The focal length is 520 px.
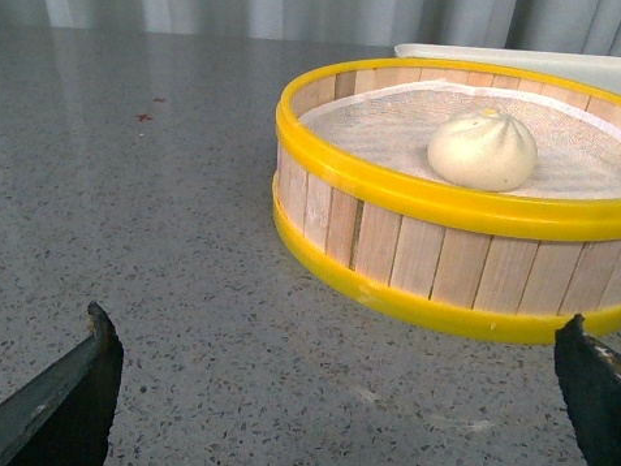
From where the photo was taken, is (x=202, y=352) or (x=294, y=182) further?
(x=294, y=182)

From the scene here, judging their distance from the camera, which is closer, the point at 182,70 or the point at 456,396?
the point at 456,396

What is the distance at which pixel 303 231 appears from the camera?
0.252 metres

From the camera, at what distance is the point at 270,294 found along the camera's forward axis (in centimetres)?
23.9

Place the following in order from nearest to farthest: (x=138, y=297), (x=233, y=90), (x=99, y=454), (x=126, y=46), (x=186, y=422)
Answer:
(x=99, y=454), (x=186, y=422), (x=138, y=297), (x=233, y=90), (x=126, y=46)

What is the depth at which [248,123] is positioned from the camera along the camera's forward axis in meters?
0.429

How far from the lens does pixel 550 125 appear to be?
357mm

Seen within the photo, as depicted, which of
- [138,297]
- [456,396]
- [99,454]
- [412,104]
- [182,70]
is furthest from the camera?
[182,70]

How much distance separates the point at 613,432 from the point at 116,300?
0.646ft

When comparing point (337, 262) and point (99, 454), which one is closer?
point (99, 454)

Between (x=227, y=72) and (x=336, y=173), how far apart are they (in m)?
0.396

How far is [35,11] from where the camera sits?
2.351 feet

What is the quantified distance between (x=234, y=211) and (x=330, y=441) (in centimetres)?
16.1

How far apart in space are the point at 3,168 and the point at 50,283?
14.2 centimetres

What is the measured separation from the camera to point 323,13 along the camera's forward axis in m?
0.733

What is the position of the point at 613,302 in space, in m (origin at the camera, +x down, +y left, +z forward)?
(0.030, -0.128, 0.224)

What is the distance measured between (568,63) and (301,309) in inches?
24.25

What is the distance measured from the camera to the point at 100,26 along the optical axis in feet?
2.370

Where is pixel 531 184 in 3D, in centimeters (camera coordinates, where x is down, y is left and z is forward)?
(-2.7, -12.3, 29.5)

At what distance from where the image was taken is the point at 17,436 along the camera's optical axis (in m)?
0.067

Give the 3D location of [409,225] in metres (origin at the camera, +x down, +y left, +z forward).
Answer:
(-0.003, -0.039, 0.209)

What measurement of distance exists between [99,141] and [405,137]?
0.221m

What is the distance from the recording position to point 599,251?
205 millimetres
